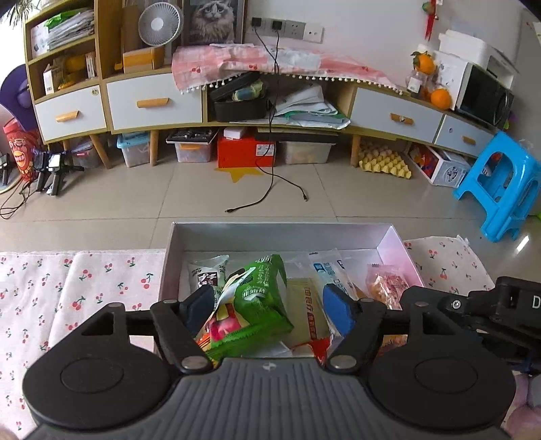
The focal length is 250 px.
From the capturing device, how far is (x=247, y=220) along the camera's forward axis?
788 millimetres

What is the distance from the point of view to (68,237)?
26.12 inches

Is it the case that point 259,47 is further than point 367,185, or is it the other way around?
point 367,185

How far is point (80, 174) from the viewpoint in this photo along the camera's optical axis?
2.941 ft

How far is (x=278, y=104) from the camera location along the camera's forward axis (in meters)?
0.848

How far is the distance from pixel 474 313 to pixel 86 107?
43.55 inches

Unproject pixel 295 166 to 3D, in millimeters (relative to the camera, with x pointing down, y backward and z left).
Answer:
(-264, -1019, -111)

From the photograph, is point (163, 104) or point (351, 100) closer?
point (163, 104)

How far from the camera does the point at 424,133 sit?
0.913 m

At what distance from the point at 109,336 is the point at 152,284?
7.45 inches

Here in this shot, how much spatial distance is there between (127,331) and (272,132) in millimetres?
906

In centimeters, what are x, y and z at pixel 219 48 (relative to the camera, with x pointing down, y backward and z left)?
(-64.2, -70.9, 17.3)

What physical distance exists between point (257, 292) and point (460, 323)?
11.7cm

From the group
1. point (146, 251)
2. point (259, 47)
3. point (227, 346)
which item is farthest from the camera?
point (259, 47)

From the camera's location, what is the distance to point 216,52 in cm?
69.5

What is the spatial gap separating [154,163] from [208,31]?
604mm

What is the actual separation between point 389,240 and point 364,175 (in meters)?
0.845

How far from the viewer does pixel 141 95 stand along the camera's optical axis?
70.6 centimetres

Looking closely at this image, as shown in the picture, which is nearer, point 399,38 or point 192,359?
point 192,359

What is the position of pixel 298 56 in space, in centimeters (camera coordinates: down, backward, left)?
(-61.8, -73.6, -10.6)

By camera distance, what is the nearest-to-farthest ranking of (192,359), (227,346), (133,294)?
(192,359), (227,346), (133,294)

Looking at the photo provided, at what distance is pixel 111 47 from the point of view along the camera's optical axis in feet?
1.980

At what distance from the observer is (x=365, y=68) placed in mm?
773
